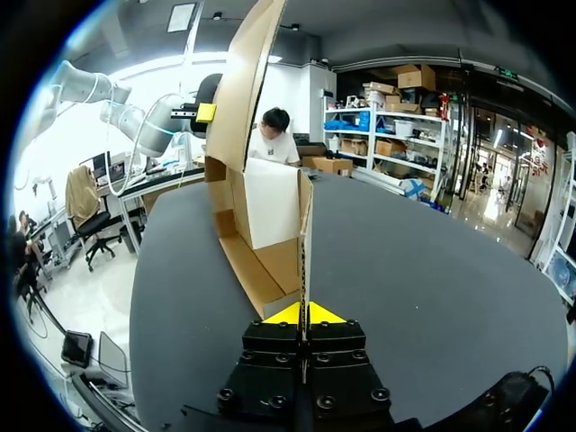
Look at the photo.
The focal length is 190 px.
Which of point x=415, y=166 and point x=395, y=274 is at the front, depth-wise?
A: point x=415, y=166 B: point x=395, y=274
B: point x=395, y=274
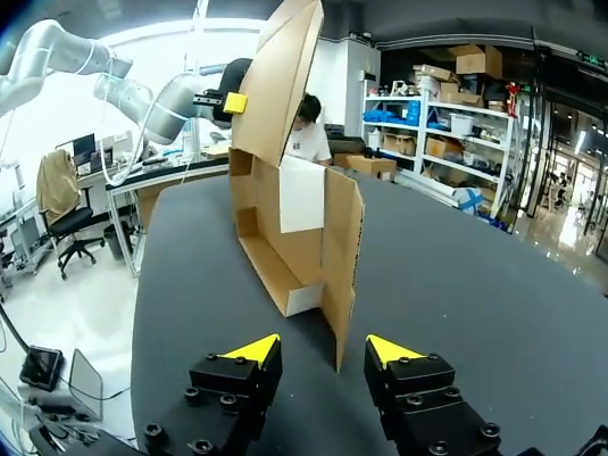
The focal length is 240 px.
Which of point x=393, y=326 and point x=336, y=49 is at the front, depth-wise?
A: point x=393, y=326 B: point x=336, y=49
A: point x=393, y=326
